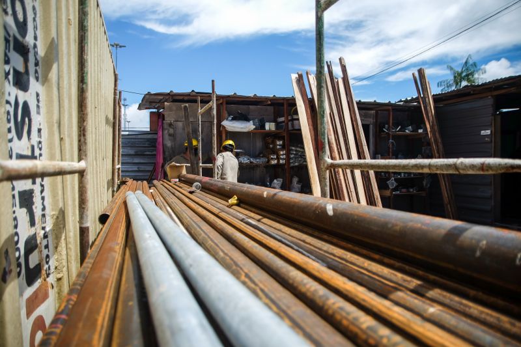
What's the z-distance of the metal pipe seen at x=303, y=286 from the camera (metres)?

1.49

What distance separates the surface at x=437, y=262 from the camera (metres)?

1.56

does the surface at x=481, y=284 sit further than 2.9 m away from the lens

Nope.

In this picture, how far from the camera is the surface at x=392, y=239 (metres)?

1.65

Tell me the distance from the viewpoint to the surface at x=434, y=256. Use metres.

1.56

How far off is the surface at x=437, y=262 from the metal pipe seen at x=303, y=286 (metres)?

0.59

